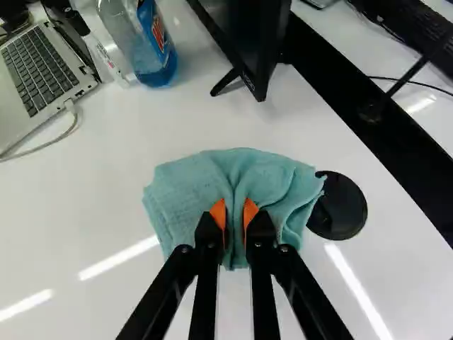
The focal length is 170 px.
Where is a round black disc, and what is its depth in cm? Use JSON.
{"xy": [338, 206], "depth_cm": 21.4}
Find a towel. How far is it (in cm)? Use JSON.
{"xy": [187, 194], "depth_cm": 20.0}
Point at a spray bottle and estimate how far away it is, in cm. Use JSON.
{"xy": [144, 42], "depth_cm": 22.9}
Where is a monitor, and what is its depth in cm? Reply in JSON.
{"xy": [244, 36], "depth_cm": 18.6}
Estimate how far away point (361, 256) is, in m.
0.19
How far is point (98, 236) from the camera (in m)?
0.21
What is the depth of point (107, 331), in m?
0.18
